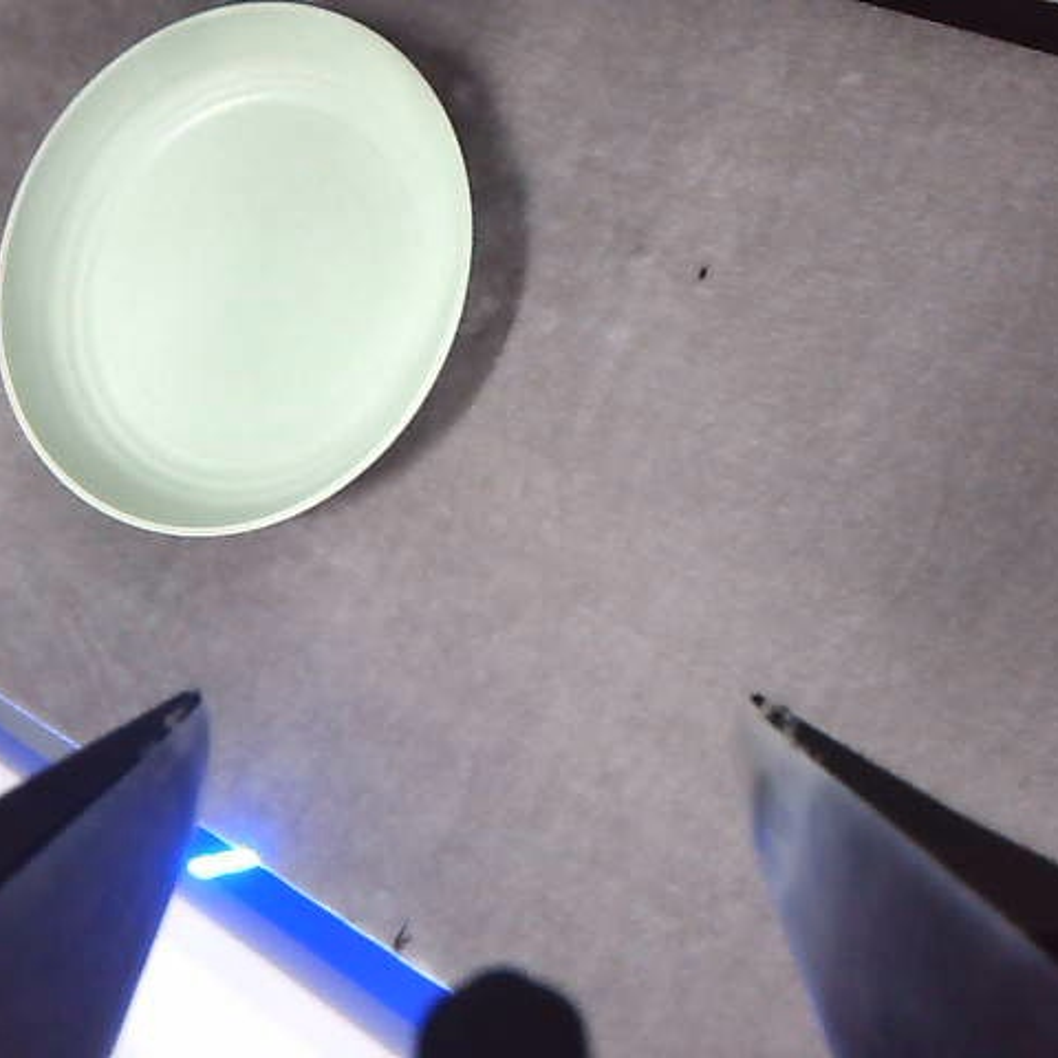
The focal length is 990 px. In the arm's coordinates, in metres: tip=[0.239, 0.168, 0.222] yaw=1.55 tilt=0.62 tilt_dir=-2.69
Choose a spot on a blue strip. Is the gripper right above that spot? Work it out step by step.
Blue strip: pixel (292, 913)
Going straight down, the gripper lands at: (687, 725)
Offset right in the picture ≈ -0.143 m
Offset up in the picture ≈ -0.069 m
Picture right, in the arm's axes = (cos(yaw), sin(yaw)) = (cos(1.55), sin(1.55)) = (0.021, 1.000)
Picture up, in the arm's axes = (-sin(yaw), cos(yaw)) = (-1.000, 0.021)
Move = offset right × picture right + offset up × picture up = -0.143 × (0.021, 1.000) + (-0.069) × (-1.000, 0.021) = (0.066, -0.144) m
Goal = tip + move = (0.239, 0.168) + (0.066, -0.144) = (0.305, 0.024) m
Distance to move = √(0.066² + (-0.144)²) = 0.158 m
Lined up (within 0.02 m)? 0.158 ≥ 0.02, so no
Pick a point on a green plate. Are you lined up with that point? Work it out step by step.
Green plate: pixel (234, 265)
Going straight down, the gripper lands at: (687, 725)
Offset right in the picture ≈ -0.170 m
Offset up in the picture ≈ 0.174 m
Picture right, in the arm's axes = (cos(yaw), sin(yaw)) = (cos(1.55), sin(1.55)) = (0.021, 1.000)
Picture up, in the arm's axes = (-sin(yaw), cos(yaw)) = (-1.000, 0.021)
Move = offset right × picture right + offset up × picture up = -0.170 × (0.021, 1.000) + 0.174 × (-1.000, 0.021) = (-0.178, -0.166) m
Goal = tip + move = (0.239, 0.168) + (-0.178, -0.166) = (0.061, 0.002) m
Distance to move = √((-0.178)² + (-0.166)²) = 0.243 m
Lined up (within 0.02 m)? 0.243 ≥ 0.02, so no
